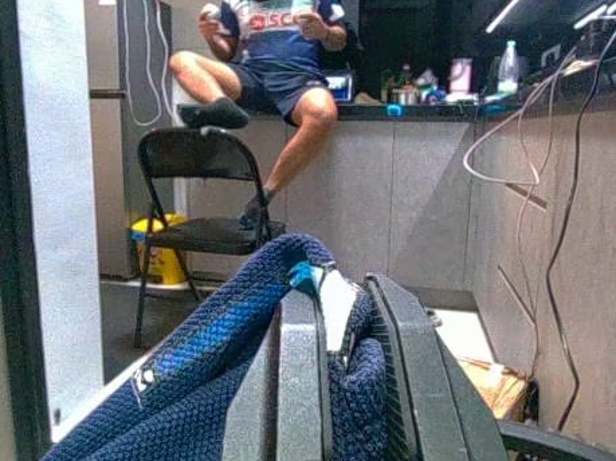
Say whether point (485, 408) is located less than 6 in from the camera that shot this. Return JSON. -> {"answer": true}
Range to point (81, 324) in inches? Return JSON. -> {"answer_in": 46.0}
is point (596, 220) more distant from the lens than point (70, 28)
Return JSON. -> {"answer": false}
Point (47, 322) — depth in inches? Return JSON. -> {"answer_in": 41.5}
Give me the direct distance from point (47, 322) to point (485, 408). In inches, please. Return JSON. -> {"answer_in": 44.3}
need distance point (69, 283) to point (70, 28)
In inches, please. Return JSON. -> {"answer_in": 20.6}
